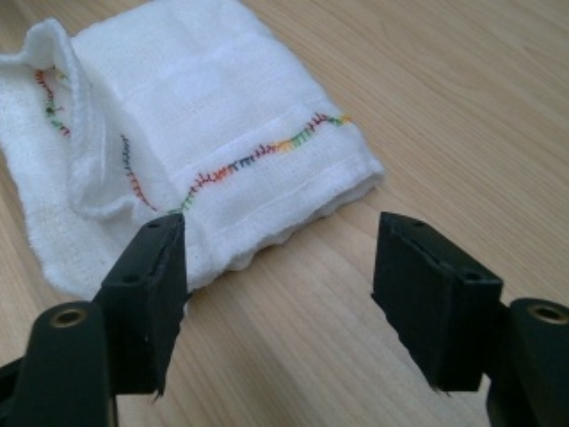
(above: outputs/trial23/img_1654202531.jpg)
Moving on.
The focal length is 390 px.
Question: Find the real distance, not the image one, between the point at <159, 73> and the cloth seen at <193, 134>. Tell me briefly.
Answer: Approximately 3.6 cm.

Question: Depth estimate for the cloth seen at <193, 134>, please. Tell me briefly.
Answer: About 16.4 cm.

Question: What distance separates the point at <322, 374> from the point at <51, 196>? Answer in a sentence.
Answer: It's about 12.6 cm.

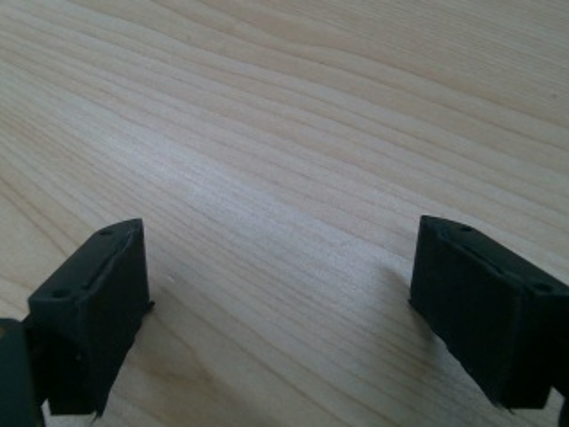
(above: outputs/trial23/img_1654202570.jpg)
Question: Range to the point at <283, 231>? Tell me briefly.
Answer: About 11.5 cm.

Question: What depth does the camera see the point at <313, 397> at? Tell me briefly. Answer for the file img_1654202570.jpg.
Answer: Roughly 9.4 cm.

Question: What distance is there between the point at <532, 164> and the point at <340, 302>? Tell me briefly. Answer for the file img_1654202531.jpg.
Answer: 13.3 cm

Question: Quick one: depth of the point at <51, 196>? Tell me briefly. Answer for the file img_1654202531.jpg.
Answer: Roughly 14.7 cm from the viewpoint.

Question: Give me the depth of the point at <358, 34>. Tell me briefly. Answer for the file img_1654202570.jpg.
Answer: Maybe 16.4 cm.

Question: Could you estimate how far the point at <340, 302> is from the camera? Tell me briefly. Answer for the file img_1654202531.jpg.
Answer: Roughly 15.9 cm from the viewpoint.

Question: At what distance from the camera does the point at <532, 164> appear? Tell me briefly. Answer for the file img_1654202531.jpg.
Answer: Around 21.2 cm.

